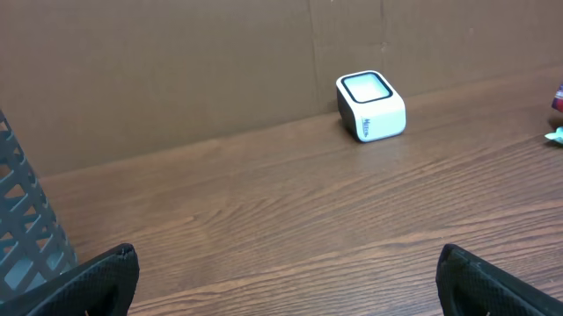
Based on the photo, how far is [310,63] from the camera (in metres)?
0.587

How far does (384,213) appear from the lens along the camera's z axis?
1.118 ft

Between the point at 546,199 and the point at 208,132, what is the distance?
0.564 m

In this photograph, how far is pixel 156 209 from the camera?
430mm

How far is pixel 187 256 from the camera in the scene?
335 millimetres

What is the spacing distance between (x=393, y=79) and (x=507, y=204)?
378mm

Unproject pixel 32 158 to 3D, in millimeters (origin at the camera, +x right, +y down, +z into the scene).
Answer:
(-536, -1, 605)

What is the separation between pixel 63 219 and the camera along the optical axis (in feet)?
1.474

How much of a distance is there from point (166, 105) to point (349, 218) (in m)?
0.444

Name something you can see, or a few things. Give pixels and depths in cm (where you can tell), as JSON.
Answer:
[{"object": "large grey mesh basket", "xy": [22, 223]}, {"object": "brown cardboard wall", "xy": [221, 61], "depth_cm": 56.5}, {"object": "white barcode scanner", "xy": [371, 105], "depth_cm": 47.2}]

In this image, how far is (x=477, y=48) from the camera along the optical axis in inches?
24.21

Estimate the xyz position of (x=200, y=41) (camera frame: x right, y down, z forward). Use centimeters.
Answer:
(-15.8, -22.5, 54.3)

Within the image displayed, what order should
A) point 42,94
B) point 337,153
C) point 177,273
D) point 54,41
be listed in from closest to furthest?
point 177,273 < point 337,153 < point 54,41 < point 42,94

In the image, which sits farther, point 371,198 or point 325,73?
point 325,73

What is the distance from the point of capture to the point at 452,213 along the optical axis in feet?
1.054

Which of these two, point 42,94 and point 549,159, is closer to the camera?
point 549,159

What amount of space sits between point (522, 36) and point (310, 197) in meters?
0.621

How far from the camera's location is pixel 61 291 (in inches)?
2.58
